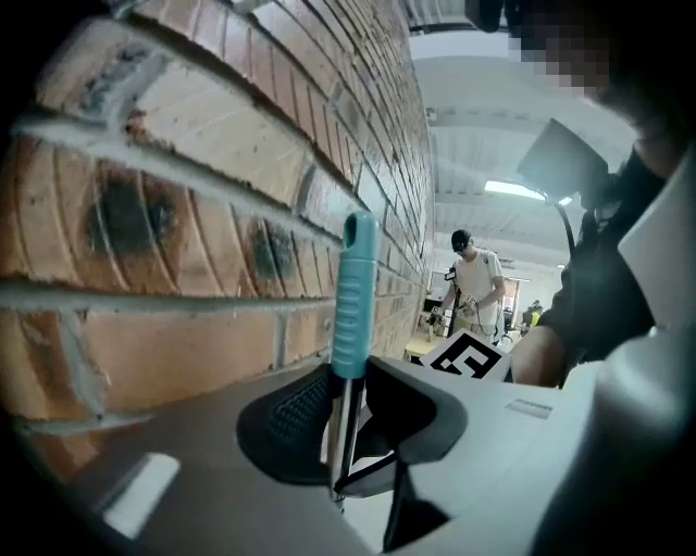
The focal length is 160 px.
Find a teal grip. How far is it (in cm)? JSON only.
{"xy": [351, 323], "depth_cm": 9.2}
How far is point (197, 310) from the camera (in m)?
0.07
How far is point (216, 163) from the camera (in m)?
0.06
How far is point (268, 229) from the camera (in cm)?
9.9
